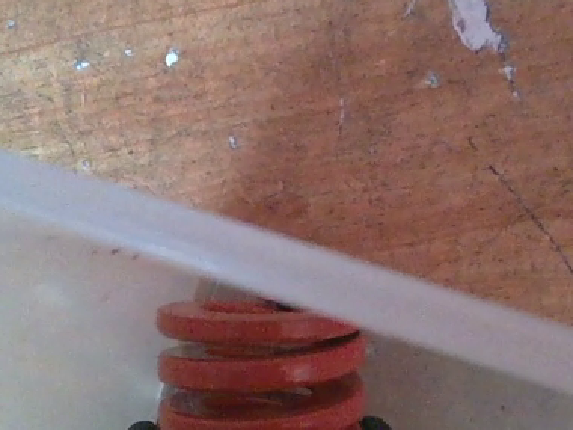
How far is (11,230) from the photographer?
0.349 ft

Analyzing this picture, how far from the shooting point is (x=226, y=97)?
0.340ft

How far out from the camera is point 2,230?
0.349 ft

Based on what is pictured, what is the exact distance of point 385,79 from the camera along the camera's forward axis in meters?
0.102

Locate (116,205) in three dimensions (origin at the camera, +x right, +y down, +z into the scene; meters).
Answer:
(-0.031, -0.002, 0.105)

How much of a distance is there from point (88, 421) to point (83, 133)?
0.053 metres

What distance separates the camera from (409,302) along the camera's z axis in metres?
0.100

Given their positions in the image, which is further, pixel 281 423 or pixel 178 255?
pixel 178 255

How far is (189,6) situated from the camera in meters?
0.104

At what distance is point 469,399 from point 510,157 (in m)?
0.041

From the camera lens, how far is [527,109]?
3.93 inches

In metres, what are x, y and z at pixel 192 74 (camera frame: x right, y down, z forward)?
(-0.017, -0.025, 0.104)

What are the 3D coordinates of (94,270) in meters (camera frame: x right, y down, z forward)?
(-0.035, 0.010, 0.105)

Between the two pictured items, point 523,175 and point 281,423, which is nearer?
point 281,423

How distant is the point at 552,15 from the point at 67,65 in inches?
3.31

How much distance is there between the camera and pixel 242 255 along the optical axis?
0.103m

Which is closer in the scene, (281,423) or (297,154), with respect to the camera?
(281,423)

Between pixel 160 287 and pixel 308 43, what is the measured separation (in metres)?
0.050

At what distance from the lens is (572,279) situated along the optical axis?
3.88 inches
